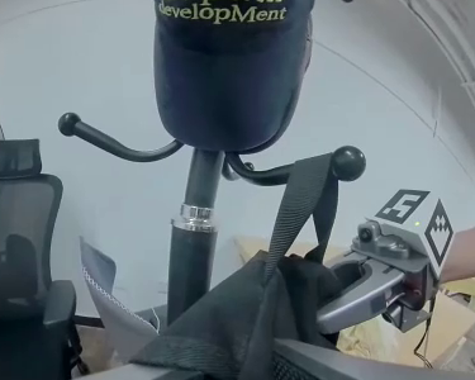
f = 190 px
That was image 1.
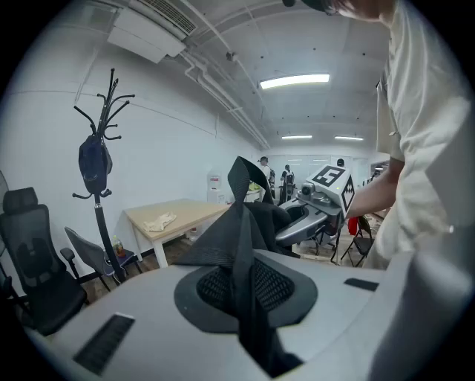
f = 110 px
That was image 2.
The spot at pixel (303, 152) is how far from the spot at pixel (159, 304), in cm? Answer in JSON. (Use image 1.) {"value_cm": 135.4}
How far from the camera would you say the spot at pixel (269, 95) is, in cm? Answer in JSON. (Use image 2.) {"value_cm": 268.3}
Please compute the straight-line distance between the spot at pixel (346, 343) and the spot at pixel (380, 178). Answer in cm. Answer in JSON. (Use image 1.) {"value_cm": 154.6}
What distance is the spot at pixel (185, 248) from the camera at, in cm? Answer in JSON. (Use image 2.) {"value_cm": 178.2}
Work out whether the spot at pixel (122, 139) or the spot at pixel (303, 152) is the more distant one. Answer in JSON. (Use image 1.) {"value": "spot at pixel (303, 152)"}
